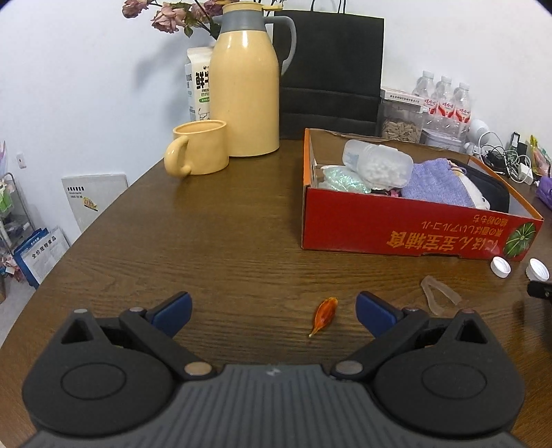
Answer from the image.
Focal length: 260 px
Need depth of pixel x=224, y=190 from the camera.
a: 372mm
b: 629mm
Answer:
a
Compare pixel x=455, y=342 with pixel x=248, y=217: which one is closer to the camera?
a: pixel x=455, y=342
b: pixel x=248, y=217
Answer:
a
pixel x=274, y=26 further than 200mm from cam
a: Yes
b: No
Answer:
a
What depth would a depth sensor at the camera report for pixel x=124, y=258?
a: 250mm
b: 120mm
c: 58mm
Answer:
a
